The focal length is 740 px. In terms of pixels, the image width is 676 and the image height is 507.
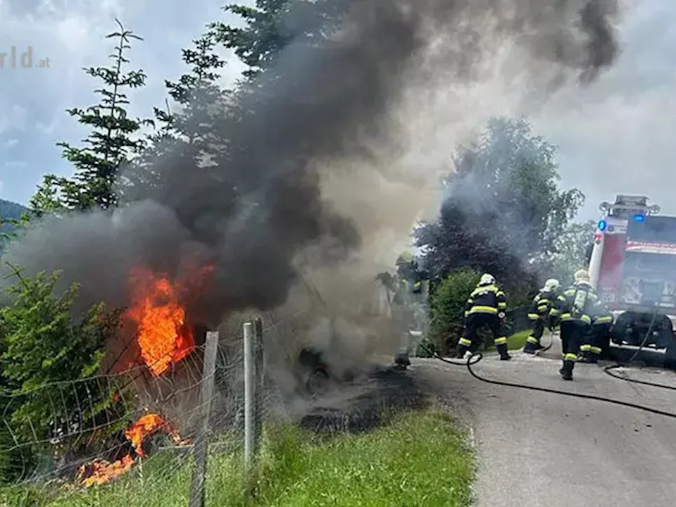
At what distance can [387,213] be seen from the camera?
13478 millimetres

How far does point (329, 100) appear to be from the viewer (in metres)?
11.8

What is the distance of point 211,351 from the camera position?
4557 millimetres

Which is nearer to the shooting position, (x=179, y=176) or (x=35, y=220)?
(x=179, y=176)

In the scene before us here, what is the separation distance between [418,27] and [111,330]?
6572mm

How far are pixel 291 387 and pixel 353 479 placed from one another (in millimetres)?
4065

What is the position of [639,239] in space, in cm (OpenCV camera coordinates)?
(540, -25, 1323)

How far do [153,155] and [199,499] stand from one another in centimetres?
1014

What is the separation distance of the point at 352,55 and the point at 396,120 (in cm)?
132

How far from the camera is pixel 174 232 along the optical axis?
35.0 feet

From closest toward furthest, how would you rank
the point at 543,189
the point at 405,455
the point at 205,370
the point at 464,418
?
the point at 205,370 < the point at 405,455 < the point at 464,418 < the point at 543,189

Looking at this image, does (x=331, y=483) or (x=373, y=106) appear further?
(x=373, y=106)

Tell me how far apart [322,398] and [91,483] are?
4418 mm

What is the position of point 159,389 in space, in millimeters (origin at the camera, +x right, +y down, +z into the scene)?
(-1763, 1345, 7274)

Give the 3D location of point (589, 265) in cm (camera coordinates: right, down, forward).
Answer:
(476, 22, 1394)

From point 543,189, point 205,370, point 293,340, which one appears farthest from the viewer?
point 543,189

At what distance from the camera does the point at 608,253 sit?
1337 cm

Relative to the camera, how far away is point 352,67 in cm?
1175

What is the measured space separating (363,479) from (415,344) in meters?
7.83

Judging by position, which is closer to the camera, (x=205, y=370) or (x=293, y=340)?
(x=205, y=370)

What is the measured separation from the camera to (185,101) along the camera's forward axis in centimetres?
2005

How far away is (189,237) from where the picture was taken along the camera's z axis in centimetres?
1096

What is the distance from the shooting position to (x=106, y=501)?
16.1ft
